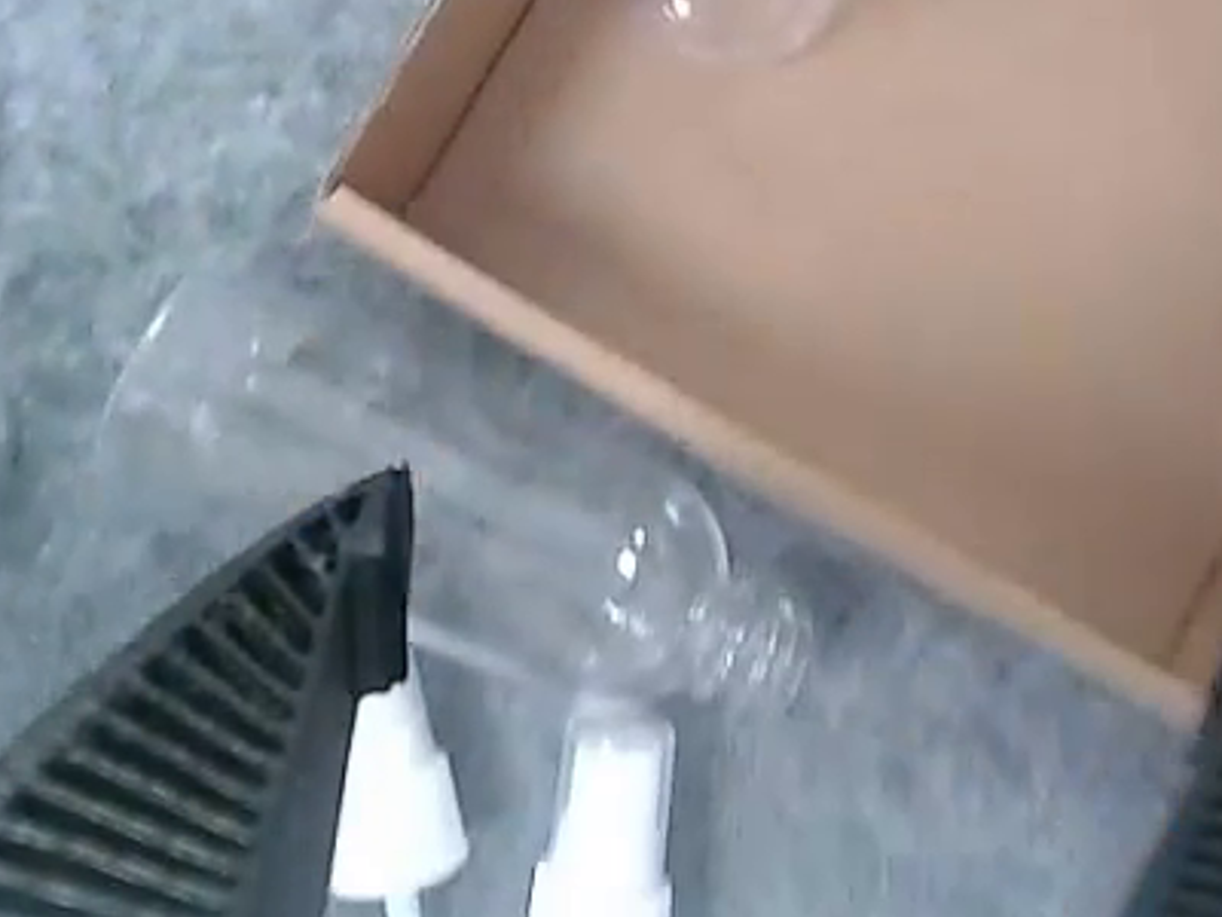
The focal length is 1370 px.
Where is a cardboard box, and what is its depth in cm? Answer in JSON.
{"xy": [1092, 282], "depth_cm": 25.5}
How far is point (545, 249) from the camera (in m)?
0.25
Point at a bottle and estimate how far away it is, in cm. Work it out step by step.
Pixel: (569, 573)
Edges: (138, 348), (805, 660)
Size in pixels = √((805 − 138)² + (660 − 348)²) = 736 px
Actual size ≈ 13.4 cm
Depth = focal length × actual size ÷ size in pixels = 1370 × 13.4 ÷ 736 = 24.9 cm
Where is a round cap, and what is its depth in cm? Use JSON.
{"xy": [398, 832], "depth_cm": 22.2}
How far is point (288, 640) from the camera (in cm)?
10.8
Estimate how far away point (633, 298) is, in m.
0.25
